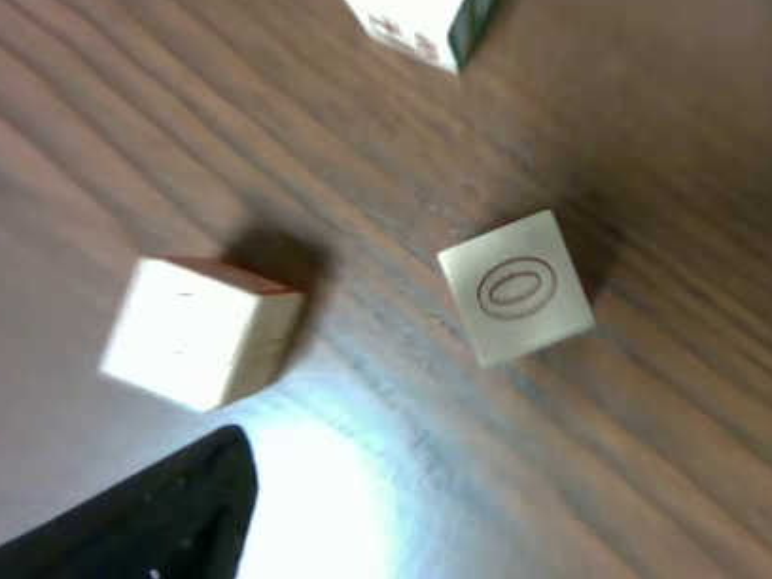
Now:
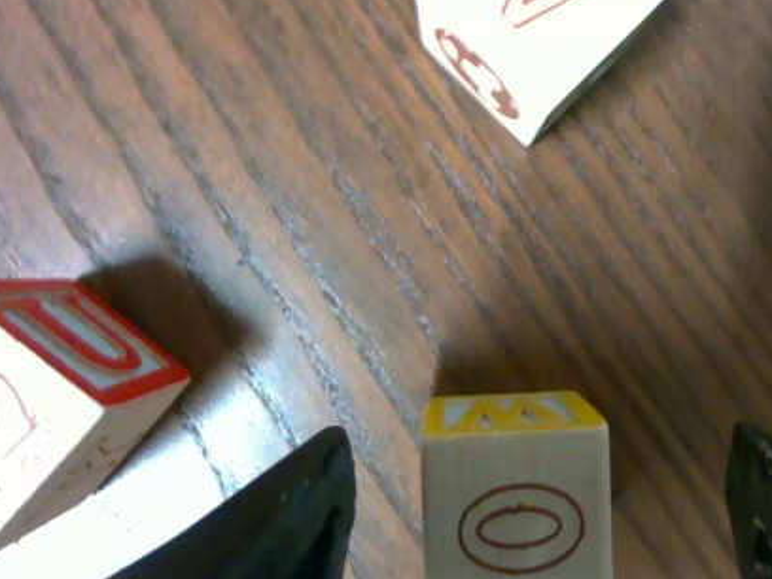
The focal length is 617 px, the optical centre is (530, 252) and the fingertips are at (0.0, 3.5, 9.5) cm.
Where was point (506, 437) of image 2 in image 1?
[487, 237]
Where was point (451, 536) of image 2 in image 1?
[475, 305]
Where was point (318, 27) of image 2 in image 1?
[300, 48]
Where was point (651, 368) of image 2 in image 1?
[596, 185]
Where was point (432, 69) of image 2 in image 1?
[378, 48]
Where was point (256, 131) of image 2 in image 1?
[286, 128]
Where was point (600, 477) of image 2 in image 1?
[553, 241]
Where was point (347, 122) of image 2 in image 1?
[338, 100]
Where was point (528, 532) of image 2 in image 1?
[521, 289]
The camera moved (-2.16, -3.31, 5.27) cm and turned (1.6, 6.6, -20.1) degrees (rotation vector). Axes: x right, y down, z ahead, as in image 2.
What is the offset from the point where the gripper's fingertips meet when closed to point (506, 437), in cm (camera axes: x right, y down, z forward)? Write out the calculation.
Same point in image 1: (487, 237)
Lens distortion: small
Corrected for the turn = (487, 237) rotated by (-1.6, -6.6, 20.1) degrees = (421, 227)
Parallax in y = 227 - 437 = -210 px
Pixels from centre = 227 - 252 = -25 px
Depth = (focal length * move down - pixels from centre * move ahead) / parallax = (617 * (-3.31) - (-25) * 5.27) / (-210) = (-2042.27 - (-131.75)) / (-210) = -1910.52 / (-210) = 9.1 cm
Right of the camera = (x - centre x) * depth / focal length = (506 - 530) * 9.1 / 617 = -0.4 cm
Down from the camera = (y - centre y) * depth / focal length = (437 - 252) * 9.1 / 617 = 2.7 cm
Offset = (right, down, depth) - fingertips = (-0.4, 2.7, 9.1) - (0.0, 3.5, 9.5) = (-0.4, -0.8, -0.4) cm
If I closed now, would that point be between the fingertips? yes
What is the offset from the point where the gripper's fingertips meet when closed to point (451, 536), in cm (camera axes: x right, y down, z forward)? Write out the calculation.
Same point in image 1: (475, 305)
Lens distortion: small
Corrected for the turn = (475, 305) rotated by (-1.6, -6.6, 20.1) degrees = (385, 288)
Parallax in y = 288 - 536 = -248 px
Pixels from centre = 288 - 252 = 36 px
Depth = (focal length * move down - pixels from centre * move ahead) / parallax = (617 * (-3.31) - 36 * 5.27) / (-248) = (-2042.27 - 189.72) / (-248) = -2231.99 / (-248) = 9.0 cm
Right of the camera = (x - centre x) * depth / focal length = (451 - 530) * 9.0 / 617 = -1.2 cm
Down from the camera = (y - centre y) * depth / focal length = (536 - 252) * 9.0 / 617 = 4.1 cm
Offset = (right, down, depth) - fingertips = (-1.2, 4.1, 9.0) - (0.0, 3.5, 9.5) = (-1.2, 0.6, -0.5) cm
If I closed now, would that point be between the fingertips? yes
